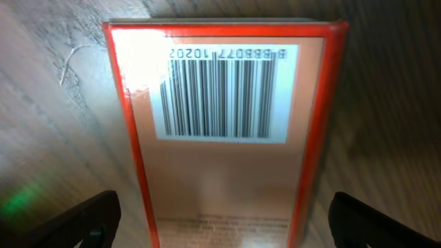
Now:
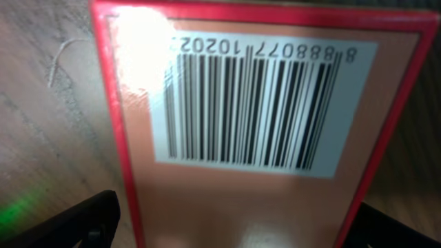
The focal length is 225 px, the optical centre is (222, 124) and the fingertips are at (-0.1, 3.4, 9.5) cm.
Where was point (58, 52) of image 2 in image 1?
[68, 55]
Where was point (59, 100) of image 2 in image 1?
[68, 95]
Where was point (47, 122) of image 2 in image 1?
[58, 113]
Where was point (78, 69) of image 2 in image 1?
[84, 69]
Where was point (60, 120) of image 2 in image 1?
[69, 112]
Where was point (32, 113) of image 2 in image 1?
[45, 106]
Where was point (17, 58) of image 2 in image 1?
[35, 61]
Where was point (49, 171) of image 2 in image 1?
[57, 157]
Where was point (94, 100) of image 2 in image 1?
[98, 95]
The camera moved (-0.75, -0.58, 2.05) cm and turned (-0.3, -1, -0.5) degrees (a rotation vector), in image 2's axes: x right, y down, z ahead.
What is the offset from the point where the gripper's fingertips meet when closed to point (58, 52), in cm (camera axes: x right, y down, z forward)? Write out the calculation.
In image 1: (68, 55)
Lens distortion: small
Without the rotation = (68, 55) rotated by (0.3, 1, 0.5) degrees = (74, 53)
Disparity in x = 74 - 58 = 16 px
Pixels from centre = 74 - 222 = -148 px
Depth = (focal length * move right - pixels from centre * move ahead) / disparity = (225 * (-0.75) - (-148) * 2.05) / 16 = (-168.75 - (-303.4)) / 16 = 134.65 / 16 = 8.4 cm
Right of the camera = (x - centre x) * depth / focal length = (58 - 222) * 8.4 / 225 = -6.1 cm
Down from the camera = (y - centre y) * depth / focal length = (52 - 124) * 8.4 / 225 = -2.7 cm
From the fingertips = (right, down, depth) - fingertips = (-6.1, -2.7, 8.4) - (-0.1, 3.4, 9.5) = (-6.0, -6.1, -1.1) cm
Would closing now pinch that exact spot? no
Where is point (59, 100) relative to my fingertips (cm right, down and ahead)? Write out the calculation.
In image 1: (68, 95)
Lens distortion: small
Without the rotation = (68, 95) rotated by (0.3, 1, 0.5) degrees = (74, 93)
Disparity in x = 74 - 59 = 15 px
Pixels from centre = 74 - 222 = -148 px
Depth = (focal length * move right - pixels from centre * move ahead) / disparity = (225 * (-0.75) - (-148) * 2.05) / 15 = (-168.75 - (-303.4)) / 15 = 134.65 / 15 = 9.0 cm
Right of the camera = (x - centre x) * depth / focal length = (59 - 222) * 9.0 / 225 = -6.5 cm
Down from the camera = (y - centre y) * depth / focal length = (100 - 124) * 9.0 / 225 = -1.0 cm
From the fingertips = (right, down, depth) - fingertips = (-6.5, -1.0, 9.0) - (-0.1, 3.4, 9.5) = (-6.4, -4.4, -0.5) cm
Would closing now pinch that exact spot? no
